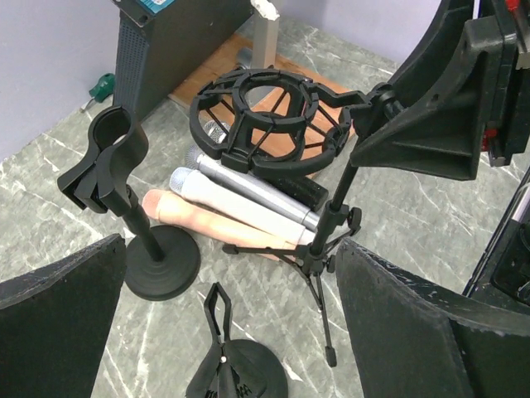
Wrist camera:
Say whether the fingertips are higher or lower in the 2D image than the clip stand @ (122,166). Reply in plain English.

The fingertips are lower in the 2D image.

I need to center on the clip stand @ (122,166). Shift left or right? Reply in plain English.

To bring the tool in line with the clip stand @ (122,166), nudge it left.

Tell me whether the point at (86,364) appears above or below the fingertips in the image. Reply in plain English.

The point at (86,364) appears below the fingertips in the image.

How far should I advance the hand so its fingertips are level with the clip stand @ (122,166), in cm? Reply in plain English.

Measured along the approach axis, the fingertips are short of the clip stand @ (122,166) by 14.7 centimetres.

